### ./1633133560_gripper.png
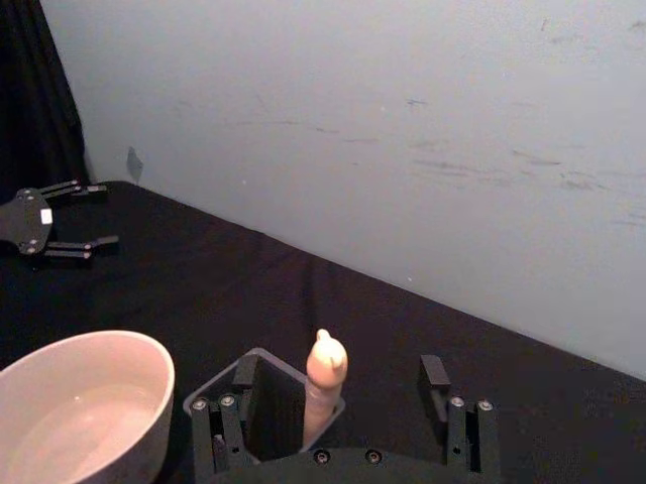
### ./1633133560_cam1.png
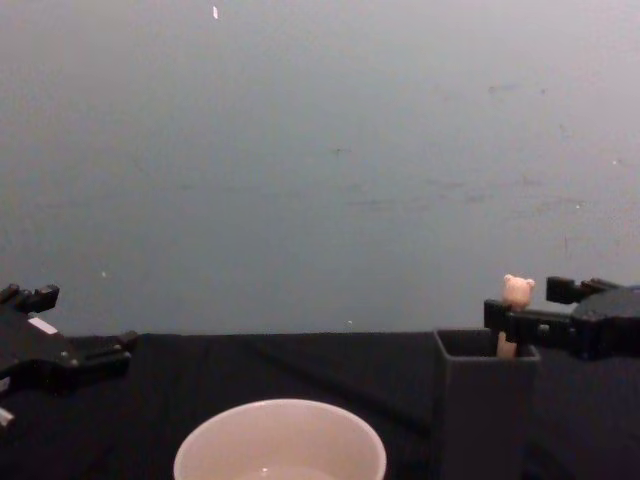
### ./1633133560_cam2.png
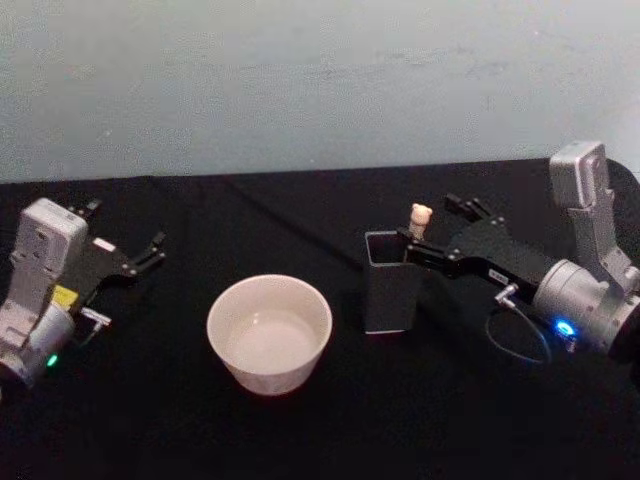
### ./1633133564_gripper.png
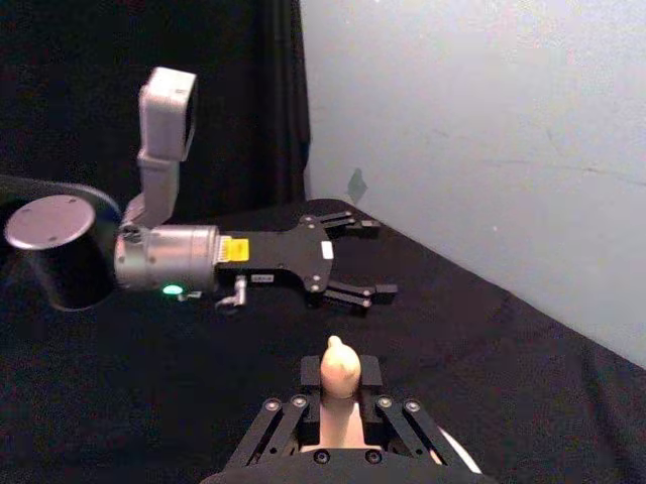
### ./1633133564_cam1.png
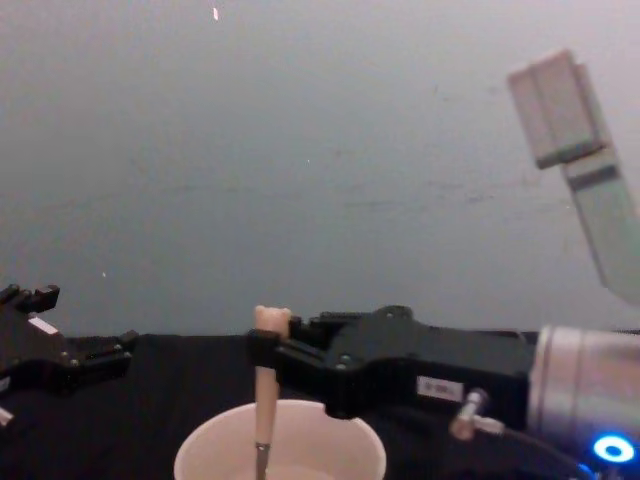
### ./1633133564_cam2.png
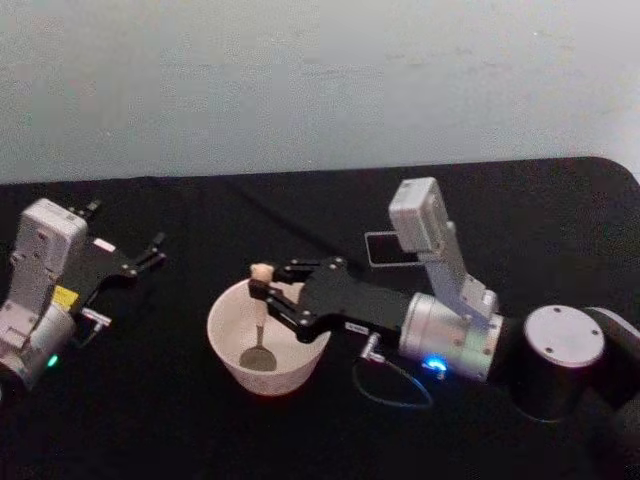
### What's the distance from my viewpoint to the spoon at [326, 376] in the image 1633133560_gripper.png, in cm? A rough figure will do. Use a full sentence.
The photo places the spoon at [326, 376] in the image 1633133560_gripper.png at a depth of 16 centimeters.

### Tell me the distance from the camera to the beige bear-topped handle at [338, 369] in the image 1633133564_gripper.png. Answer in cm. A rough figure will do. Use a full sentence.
The beige bear-topped handle at [338, 369] in the image 1633133564_gripper.png is at a depth of 14 centimeters.

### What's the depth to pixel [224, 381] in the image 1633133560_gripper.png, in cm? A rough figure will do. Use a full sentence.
The depth of pixel [224, 381] in the image 1633133560_gripper.png is 20 centimeters.

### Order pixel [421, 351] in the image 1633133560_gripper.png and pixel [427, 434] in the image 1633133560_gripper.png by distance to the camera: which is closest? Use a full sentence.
Checking pixel [421, 351] in the image 1633133560_gripper.png against pixel [427, 434] in the image 1633133560_gripper.png, the one with less depth is pixel [427, 434] in the image 1633133560_gripper.png.

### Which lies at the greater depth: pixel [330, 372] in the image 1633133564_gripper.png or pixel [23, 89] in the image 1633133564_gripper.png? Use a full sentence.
Of pixel [330, 372] in the image 1633133564_gripper.png and pixel [23, 89] in the image 1633133564_gripper.png, the one with the larger depth is pixel [23, 89] in the image 1633133564_gripper.png.

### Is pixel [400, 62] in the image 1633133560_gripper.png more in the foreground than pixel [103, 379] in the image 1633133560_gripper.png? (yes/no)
no

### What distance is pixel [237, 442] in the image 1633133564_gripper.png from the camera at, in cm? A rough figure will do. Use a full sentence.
The camera is separated from pixel [237, 442] in the image 1633133564_gripper.png by 31 centimeters.

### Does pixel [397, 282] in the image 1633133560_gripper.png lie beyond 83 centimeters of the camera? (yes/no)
no

